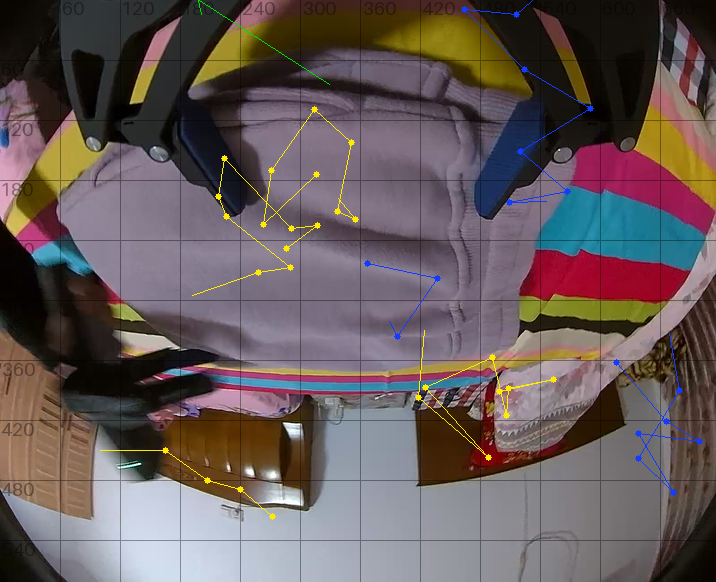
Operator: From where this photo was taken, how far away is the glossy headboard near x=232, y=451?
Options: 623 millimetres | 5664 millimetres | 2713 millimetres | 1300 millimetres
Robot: 1300 millimetres
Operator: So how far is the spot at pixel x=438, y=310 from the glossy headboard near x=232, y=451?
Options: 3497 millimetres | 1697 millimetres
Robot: 1697 millimetres
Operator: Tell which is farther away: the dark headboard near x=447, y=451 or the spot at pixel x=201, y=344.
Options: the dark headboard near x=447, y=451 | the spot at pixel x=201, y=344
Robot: the dark headboard near x=447, y=451
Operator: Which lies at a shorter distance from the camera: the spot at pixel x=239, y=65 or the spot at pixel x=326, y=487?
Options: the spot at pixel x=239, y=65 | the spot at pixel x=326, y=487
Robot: the spot at pixel x=239, y=65
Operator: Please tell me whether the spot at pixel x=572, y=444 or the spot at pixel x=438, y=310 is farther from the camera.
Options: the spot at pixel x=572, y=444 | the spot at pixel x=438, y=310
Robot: the spot at pixel x=572, y=444
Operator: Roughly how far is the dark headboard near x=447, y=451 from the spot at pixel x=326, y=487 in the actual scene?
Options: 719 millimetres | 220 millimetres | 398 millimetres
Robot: 719 millimetres
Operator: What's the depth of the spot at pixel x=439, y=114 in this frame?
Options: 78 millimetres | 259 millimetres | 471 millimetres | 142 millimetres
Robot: 78 millimetres
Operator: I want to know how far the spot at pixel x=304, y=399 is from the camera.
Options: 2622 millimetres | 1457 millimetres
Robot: 1457 millimetres
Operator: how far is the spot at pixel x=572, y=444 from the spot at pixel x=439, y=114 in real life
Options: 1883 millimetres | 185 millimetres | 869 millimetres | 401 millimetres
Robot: 1883 millimetres
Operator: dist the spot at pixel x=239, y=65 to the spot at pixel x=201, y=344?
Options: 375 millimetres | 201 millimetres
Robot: 201 millimetres
